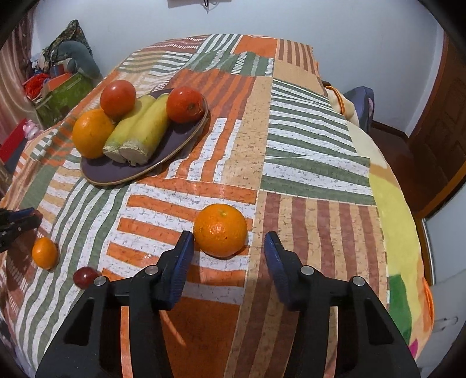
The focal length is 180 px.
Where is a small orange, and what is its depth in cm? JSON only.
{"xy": [220, 229], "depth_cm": 11.1}
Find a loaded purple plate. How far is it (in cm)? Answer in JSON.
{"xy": [96, 174], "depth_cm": 17.6}
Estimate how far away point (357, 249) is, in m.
0.118
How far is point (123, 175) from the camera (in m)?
0.169
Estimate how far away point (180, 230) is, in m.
0.135
